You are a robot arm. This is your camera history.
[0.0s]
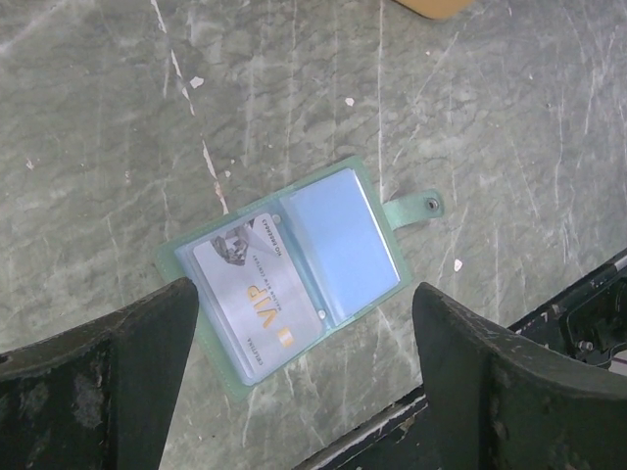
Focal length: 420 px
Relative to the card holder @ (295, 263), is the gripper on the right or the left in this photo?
right
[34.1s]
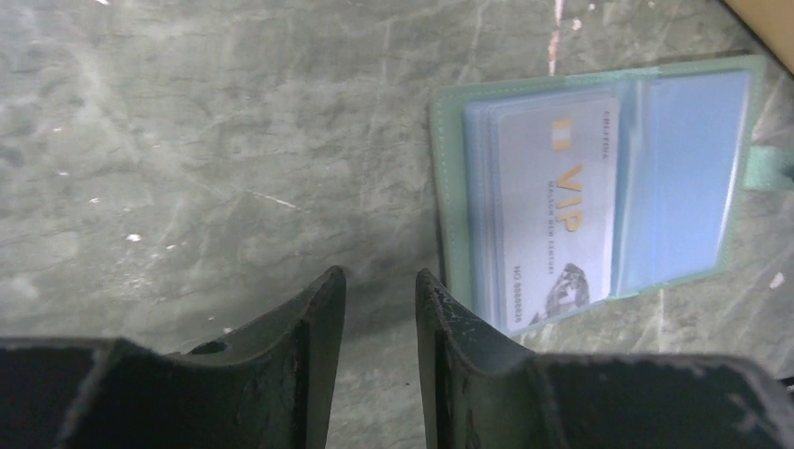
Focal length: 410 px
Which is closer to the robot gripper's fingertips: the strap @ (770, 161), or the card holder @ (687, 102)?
the card holder
